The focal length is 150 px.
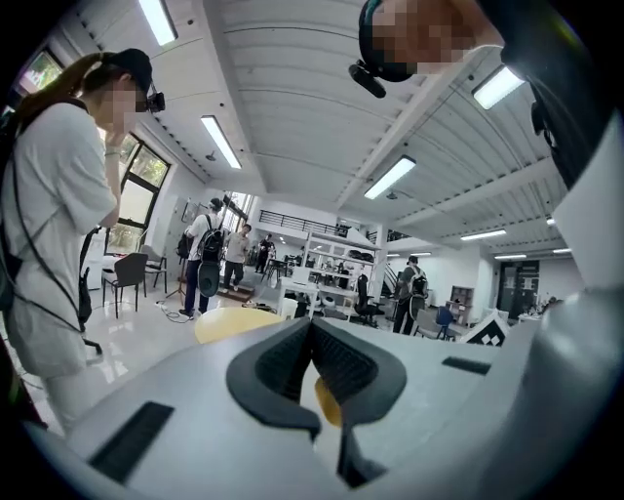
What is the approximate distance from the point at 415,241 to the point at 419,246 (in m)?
0.242

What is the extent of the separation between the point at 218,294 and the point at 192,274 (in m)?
1.498

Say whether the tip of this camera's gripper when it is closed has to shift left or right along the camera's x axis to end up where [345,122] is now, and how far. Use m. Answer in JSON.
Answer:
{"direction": "right", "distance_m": 0.426}

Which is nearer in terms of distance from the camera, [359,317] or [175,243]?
[175,243]

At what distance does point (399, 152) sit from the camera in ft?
5.524

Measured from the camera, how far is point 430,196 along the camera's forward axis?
2404mm

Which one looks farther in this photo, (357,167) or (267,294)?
(267,294)

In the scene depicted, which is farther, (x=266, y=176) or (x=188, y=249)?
(x=266, y=176)

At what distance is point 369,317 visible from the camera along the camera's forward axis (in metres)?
3.123

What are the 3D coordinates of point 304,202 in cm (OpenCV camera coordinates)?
(-15.8, -120.6, 386.0)

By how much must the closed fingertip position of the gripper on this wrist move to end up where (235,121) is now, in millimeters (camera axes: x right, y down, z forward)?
(-978, -1678, 1312)

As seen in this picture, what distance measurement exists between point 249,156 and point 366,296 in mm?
3497

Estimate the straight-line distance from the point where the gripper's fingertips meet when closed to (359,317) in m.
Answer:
3.589

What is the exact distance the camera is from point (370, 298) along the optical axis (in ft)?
10.264

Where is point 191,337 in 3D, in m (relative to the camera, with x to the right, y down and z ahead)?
(-1.340, 1.019, 1.222)

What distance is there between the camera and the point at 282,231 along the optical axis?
565.6cm

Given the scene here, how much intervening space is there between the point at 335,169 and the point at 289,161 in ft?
2.892

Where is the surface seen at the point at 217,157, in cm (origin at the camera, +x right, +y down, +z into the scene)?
(-197.6, -191.1, 253.4)

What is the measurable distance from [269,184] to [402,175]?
2.988 m

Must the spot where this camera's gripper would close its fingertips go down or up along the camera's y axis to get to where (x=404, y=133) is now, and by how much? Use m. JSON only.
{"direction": "up", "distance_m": 1.306}

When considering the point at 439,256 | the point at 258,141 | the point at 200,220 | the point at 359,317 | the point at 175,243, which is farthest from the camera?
the point at 439,256

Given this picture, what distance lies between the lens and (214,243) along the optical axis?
1713 millimetres

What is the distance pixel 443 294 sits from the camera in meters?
4.297

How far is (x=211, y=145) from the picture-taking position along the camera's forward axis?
212.7cm

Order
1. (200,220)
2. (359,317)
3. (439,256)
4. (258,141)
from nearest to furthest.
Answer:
(200,220)
(258,141)
(359,317)
(439,256)

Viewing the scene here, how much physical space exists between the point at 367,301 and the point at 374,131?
293.7 cm

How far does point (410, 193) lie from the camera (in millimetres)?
2549
